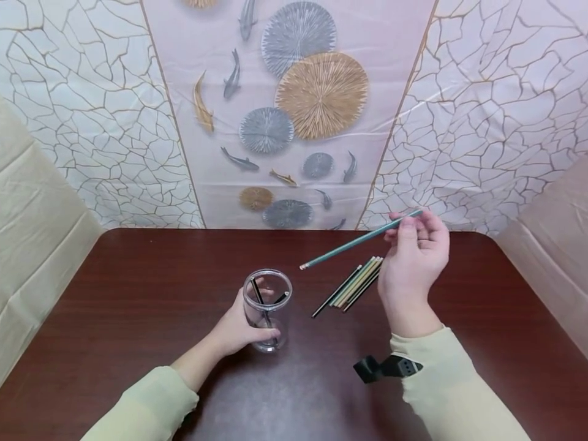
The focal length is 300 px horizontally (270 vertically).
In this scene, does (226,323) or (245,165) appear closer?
(226,323)

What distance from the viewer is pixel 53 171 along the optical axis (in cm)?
56.4

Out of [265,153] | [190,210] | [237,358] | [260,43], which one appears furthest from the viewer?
[190,210]

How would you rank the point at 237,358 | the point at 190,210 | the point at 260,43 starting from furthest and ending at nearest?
the point at 190,210, the point at 237,358, the point at 260,43

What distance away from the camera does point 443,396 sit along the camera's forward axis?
32.2cm

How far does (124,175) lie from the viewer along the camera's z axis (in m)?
0.604

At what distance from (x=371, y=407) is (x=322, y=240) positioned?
40.4cm

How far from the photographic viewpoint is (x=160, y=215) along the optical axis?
2.328 ft

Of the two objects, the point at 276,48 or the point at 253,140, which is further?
the point at 253,140

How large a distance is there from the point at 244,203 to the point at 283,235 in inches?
6.60

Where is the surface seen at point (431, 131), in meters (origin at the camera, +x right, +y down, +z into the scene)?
(0.246, -0.179, 0.557)

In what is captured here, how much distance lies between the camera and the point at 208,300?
620 millimetres

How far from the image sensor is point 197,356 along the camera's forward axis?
41.0 centimetres

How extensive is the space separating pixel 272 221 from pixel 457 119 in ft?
1.462

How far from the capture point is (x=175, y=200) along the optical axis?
0.669 m

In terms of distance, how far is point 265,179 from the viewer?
629 mm

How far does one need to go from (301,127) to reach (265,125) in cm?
6.5

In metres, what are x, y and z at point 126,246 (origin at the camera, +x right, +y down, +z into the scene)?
(-0.426, 0.072, 0.719)

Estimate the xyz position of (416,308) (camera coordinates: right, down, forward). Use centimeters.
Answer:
(13.7, 10.9, 34.4)

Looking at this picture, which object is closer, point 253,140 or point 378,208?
point 253,140

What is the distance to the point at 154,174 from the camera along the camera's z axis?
0.604 meters

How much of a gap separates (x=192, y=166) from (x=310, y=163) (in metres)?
0.245

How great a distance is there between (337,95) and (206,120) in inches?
8.97
